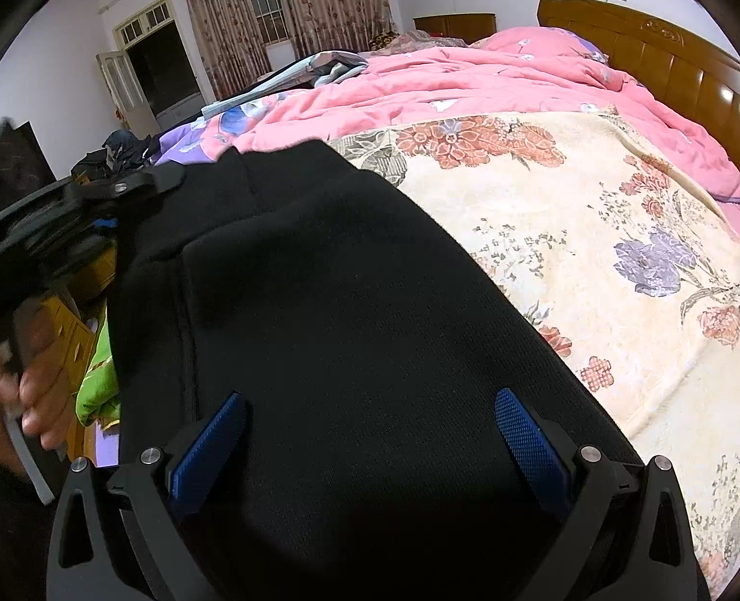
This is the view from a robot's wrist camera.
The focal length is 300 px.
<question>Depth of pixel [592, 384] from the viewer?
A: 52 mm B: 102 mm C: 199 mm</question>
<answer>B</answer>
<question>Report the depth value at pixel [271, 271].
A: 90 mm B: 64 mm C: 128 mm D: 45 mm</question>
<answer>C</answer>
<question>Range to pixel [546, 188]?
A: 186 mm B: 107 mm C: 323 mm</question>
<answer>A</answer>
